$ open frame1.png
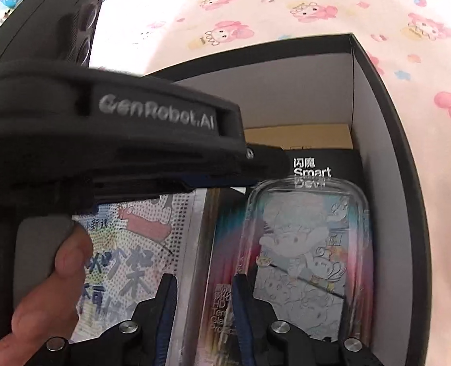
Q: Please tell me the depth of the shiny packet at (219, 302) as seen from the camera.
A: 137 mm
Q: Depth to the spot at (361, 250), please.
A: 119 mm
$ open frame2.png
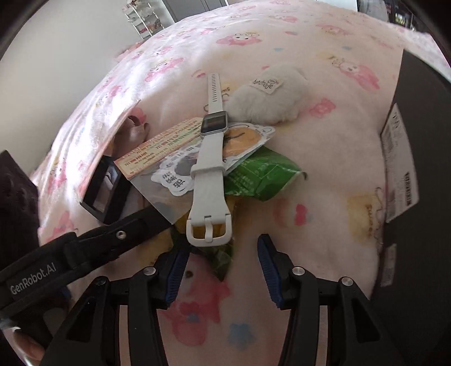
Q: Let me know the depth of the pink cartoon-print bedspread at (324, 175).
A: 118 mm
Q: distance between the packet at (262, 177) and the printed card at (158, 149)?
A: 96 mm
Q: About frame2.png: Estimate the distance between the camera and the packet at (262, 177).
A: 95 mm
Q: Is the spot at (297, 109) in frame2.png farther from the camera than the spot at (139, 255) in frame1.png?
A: no
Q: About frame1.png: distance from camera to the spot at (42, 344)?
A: 54 mm
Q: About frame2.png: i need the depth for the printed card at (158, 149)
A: 142 mm
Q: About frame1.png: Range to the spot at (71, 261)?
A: 68 mm
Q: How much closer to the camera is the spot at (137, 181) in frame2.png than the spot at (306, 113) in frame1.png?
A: 82 mm
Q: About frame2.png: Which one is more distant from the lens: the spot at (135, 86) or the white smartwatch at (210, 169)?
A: the spot at (135, 86)
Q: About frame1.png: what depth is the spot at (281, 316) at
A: 115 mm
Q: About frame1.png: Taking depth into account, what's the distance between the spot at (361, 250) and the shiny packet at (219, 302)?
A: 90 mm
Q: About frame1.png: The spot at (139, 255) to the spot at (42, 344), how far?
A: 121 mm
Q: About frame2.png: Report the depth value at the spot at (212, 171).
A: 101 mm
